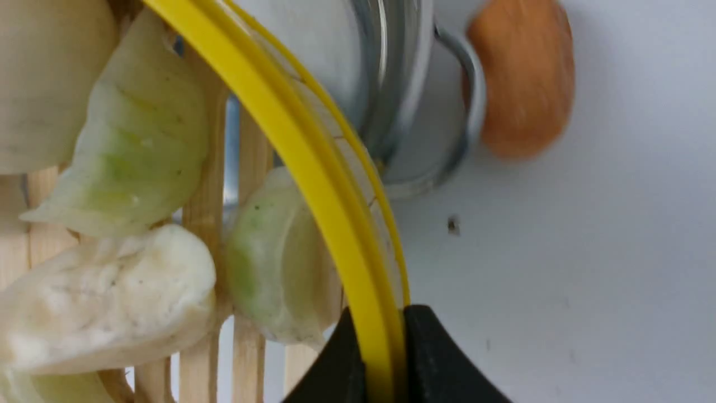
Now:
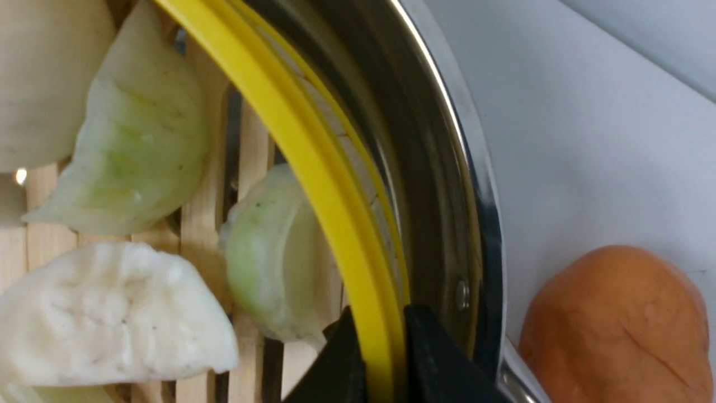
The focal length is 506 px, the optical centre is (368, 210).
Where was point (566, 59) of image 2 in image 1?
out of view
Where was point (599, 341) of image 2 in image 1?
[498, 41]
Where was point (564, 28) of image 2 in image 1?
out of view
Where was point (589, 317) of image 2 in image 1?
[492, 31]
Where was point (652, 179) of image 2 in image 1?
out of view
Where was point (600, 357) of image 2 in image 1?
[499, 48]
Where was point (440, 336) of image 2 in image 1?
on the gripper
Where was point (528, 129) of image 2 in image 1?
out of view
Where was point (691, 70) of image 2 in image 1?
out of view
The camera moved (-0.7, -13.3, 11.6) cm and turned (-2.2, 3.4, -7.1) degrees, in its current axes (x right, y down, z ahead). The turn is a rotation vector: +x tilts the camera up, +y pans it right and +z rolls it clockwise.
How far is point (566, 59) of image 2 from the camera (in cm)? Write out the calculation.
Match in image 1: out of view, so can't triangulate
Depth ~ 20.1 cm
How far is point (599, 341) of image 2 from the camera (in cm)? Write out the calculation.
Match in image 1: (498, 41)
Lens distortion: small
With the camera's turn undone = (498, 41) rotated by (2.2, -3.4, 7.1) degrees = (489, 37)
Parallax in y = 37 - 341 = -304 px
Pixels from centre = 37 - 210 = -173 px
Depth = (focal length * move down - pixels from centre * move ahead) / parallax = (506 * (-13.3) - (-173) * 11.6) / (-304) = (-6729.8 - (-2006.8)) / (-304) = -4723 / (-304) = 15.5 cm
